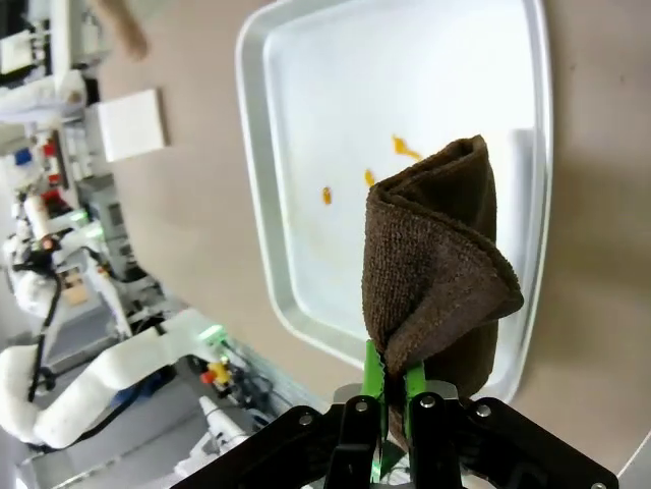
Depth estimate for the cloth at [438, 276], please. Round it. 11 cm
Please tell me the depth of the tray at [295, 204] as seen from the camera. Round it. 39 cm
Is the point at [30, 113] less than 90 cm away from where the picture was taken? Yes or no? No
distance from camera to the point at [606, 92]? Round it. 15 cm
